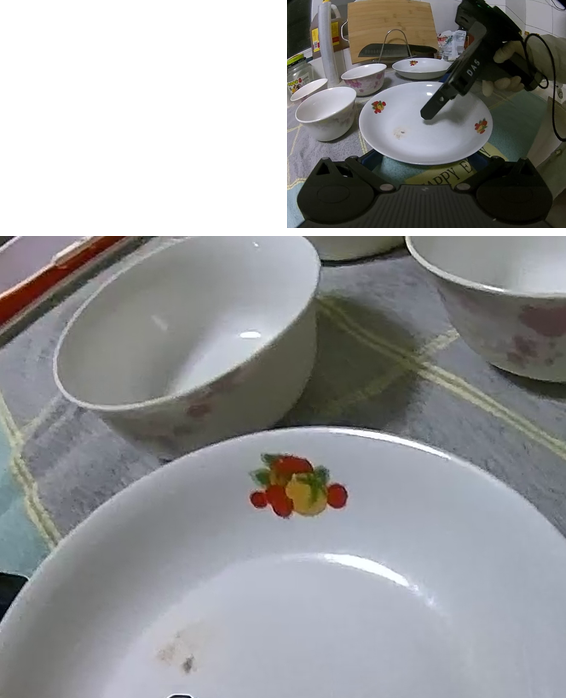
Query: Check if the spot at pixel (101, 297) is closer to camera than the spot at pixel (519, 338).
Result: no
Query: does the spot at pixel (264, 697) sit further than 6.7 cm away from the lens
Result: yes
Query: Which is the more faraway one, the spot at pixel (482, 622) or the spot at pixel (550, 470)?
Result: the spot at pixel (550, 470)
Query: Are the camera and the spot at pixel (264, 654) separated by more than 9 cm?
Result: yes
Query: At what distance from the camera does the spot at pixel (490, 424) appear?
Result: 21.2 cm
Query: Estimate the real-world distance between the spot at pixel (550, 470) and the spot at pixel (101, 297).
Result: 19.5 cm
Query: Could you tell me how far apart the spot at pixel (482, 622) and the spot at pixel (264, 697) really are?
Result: 6.3 cm
